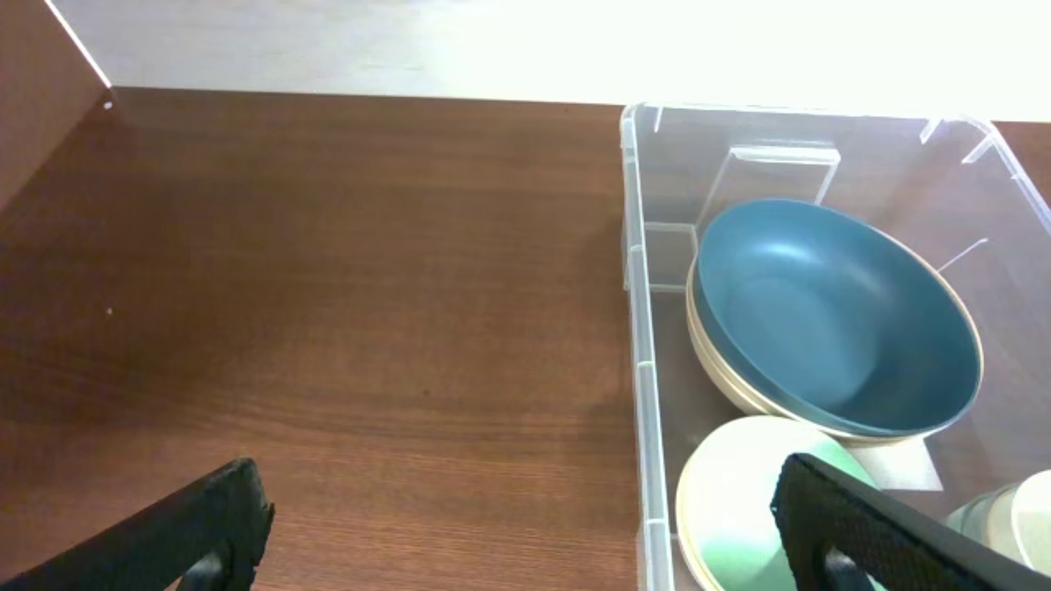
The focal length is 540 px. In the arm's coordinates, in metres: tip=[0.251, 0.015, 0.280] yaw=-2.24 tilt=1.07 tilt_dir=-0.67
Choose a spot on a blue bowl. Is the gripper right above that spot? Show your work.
Blue bowl: pixel (838, 322)
Going straight down, the gripper lands: below the picture
Error right in the picture ≈ 0.251 m
Error up in the picture ≈ 0.203 m
Picture right, in the arm's axes = (cos(yaw), sin(yaw)) = (cos(-2.24), sin(-2.24)) = (-0.620, -0.784)
Picture up, in the arm's axes = (-sin(yaw), cos(yaw)) = (0.784, -0.620)
Move = error right × picture right + error up × picture up = 0.251 × (-0.620, -0.784) + 0.203 × (0.784, -0.620) = (0.004, -0.323) m
New position = tip + move = (0.251, 0.015) + (0.004, -0.323) = (0.255, -0.308) m
Distance to move = √(0.004² + (-0.323)²) = 0.323 m
Lined up (within 0.02 m)? 0.323 ≥ 0.02, so no
